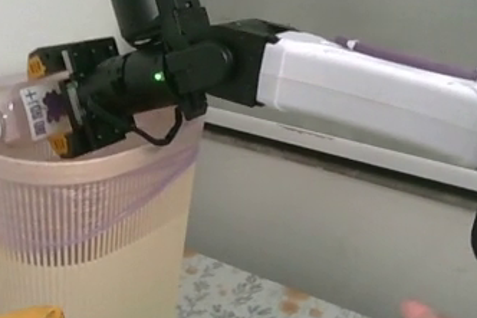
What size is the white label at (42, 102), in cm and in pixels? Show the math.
Actual size: about 5.1 cm
Edges: (37, 83), (52, 134)
Size in pixels = sqrt((52 - 37)^2 + (134 - 83)^2) = 53 px
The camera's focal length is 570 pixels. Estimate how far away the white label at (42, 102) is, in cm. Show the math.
Depth = focal length * actual size / size in pixels = 570 * 5.1 / 53 = 54.8 cm
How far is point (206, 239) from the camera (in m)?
1.065
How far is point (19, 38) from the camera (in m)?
0.754
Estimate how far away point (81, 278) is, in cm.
50.7
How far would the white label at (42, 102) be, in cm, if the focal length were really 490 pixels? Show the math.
Depth = focal length * actual size / size in pixels = 490 * 5.1 / 53 = 47.2 cm
